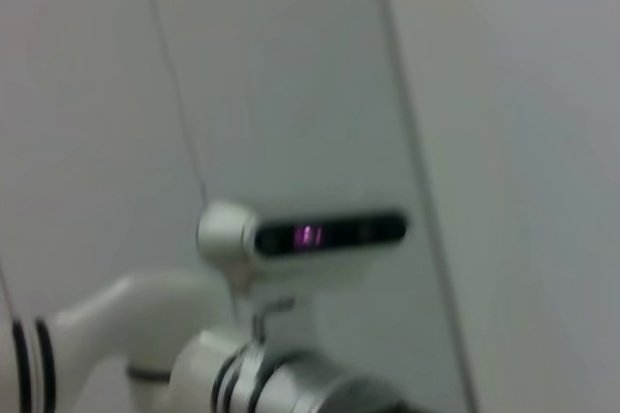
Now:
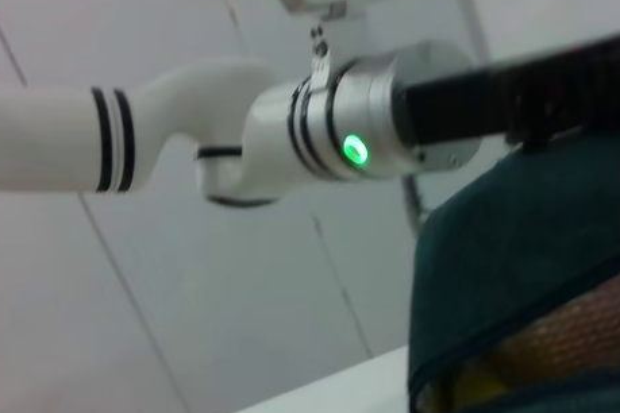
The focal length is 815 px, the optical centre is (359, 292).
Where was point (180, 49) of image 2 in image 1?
[141, 258]
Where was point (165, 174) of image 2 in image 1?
[106, 369]
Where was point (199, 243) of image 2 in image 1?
out of view
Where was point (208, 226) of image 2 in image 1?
out of view
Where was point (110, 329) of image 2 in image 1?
out of view
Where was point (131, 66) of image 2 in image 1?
[90, 269]
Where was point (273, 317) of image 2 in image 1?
out of view
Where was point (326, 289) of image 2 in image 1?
out of view
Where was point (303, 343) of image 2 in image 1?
out of view
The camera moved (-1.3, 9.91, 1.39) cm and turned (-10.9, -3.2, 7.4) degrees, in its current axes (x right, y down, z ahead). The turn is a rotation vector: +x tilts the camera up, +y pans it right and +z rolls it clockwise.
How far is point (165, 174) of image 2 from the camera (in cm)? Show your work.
Same point in image 1: (106, 369)
Lens distortion: small
With the camera's turn undone = (106, 369) rotated by (10.9, 3.2, -7.4) degrees = (158, 242)
Parallax in y = 242 - 174 = 68 px
Pixels from centre = 242 - 292 = -50 px
Depth = (focal length · move down - pixels from centre · move ahead) / parallax = (815 · 9.91 - (-50) · 1.39) / 68 = (8076.65 - (-69.5)) / 68 = 8146.15 / 68 = 119.8 cm
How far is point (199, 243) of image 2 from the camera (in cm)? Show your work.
Same point in image 1: out of view, so can't triangulate
Estimated depth ≈ 127.0 cm
